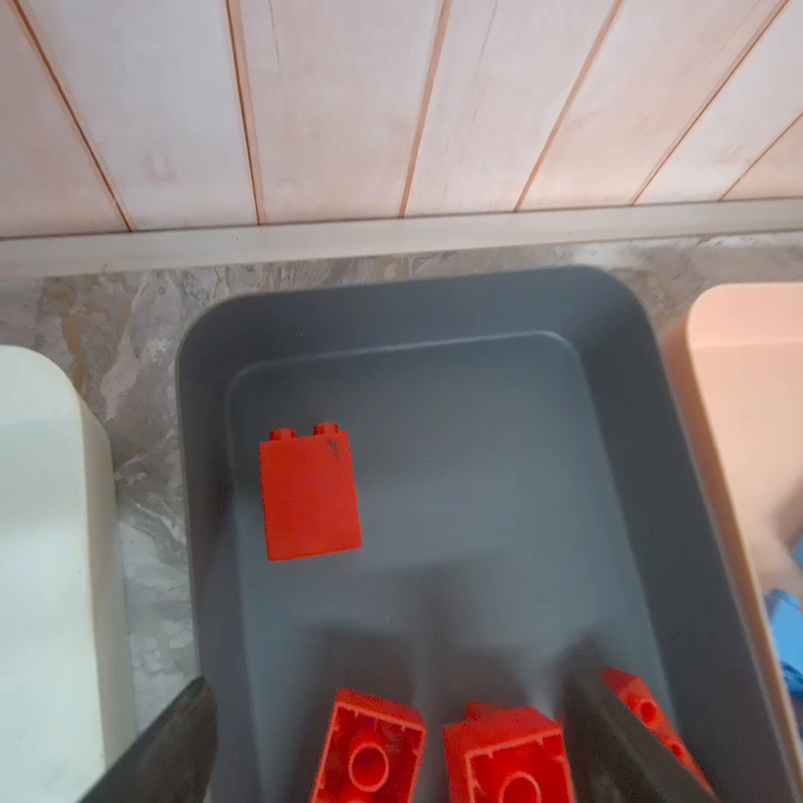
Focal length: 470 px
### Viewed in portrait after an anticlockwise quarter-turn, does the dark grey tray at x=641, y=406 lie toward the bottom or top?
Top

### To spot the dark grey tray at x=641, y=406 near the beginning of an edge-to-edge sweep of the photo, should the sweep begin at the left or right edge?
Right

